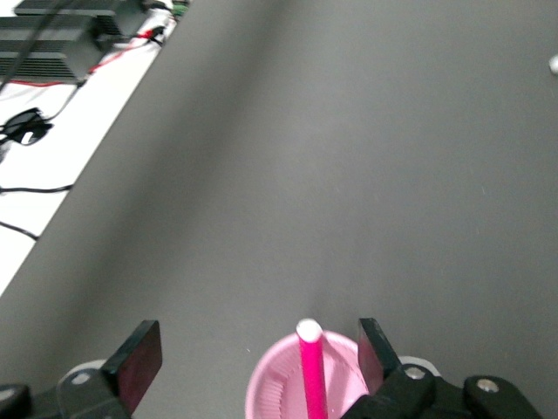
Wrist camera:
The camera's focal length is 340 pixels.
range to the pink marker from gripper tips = 0.058 m
